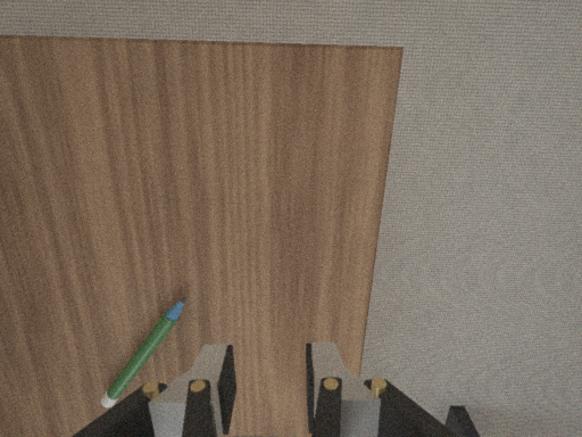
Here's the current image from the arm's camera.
Q: How far above or below the gripper's pointing line is the spot at (x=190, y=72) in the wrist camera image?
A: Up: 11.2 centimeters.
Q: how much do we shift the wrist sideways to center the fingers on the pen
A: Left: 9.5 centimeters.
Q: What is the Euclidean distance from the gripper fingertips to the spot at (x=16, y=201)?
A: 18.9 centimeters.
Q: How far are the pincers' tips from the spot at (x=296, y=379)?
A: 14.0 centimeters.
Q: Does the TCP fall short of the pen after 20 centimeters along its heading? Return a boolean.
A: False
Q: does the gripper need to shift left to line up with the spot at (x=190, y=72)
Return a boolean.
A: True
